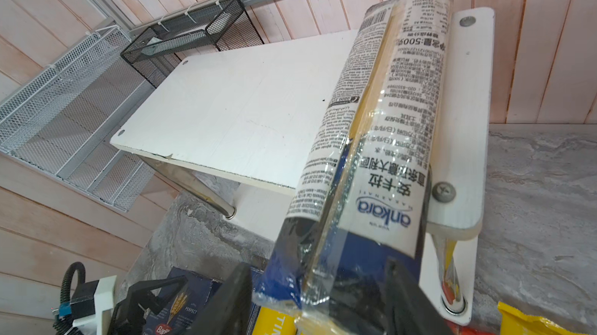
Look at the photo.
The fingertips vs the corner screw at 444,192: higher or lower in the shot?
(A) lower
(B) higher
(A)
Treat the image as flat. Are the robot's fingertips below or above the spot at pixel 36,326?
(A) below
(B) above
(B)
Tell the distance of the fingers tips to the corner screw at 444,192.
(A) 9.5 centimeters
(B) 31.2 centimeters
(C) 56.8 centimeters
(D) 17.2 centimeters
(A)
